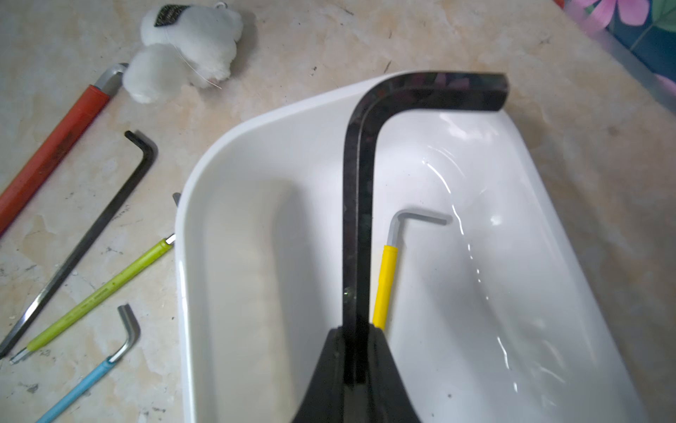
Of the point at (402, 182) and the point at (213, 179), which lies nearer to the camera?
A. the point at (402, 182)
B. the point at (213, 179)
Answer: B.
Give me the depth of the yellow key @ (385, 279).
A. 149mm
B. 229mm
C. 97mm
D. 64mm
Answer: A.
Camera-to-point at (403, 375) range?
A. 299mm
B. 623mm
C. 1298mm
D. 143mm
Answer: D.
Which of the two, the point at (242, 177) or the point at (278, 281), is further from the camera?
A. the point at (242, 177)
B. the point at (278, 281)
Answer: B.
